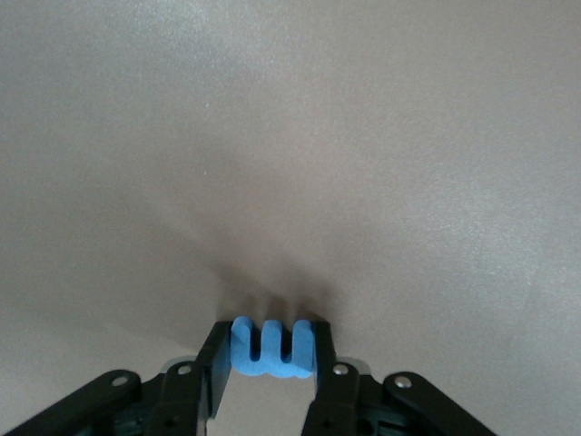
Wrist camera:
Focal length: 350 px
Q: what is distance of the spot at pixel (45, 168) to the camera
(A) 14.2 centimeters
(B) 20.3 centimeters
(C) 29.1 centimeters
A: A
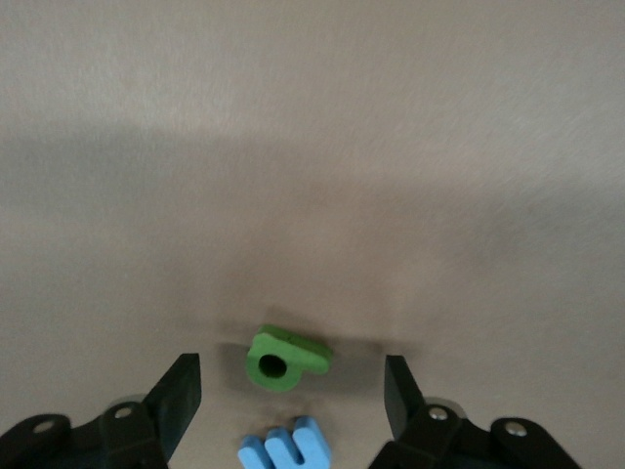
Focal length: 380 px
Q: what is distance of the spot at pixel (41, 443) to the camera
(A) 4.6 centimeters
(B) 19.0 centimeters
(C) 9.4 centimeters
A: C
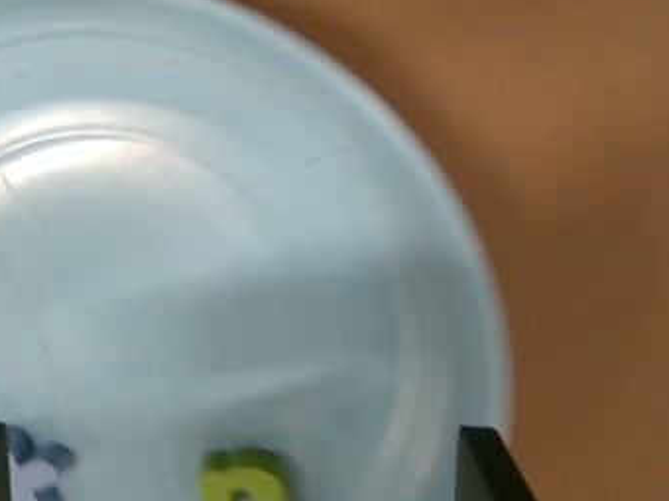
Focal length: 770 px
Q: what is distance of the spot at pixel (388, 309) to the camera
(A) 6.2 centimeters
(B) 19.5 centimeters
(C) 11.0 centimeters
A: B
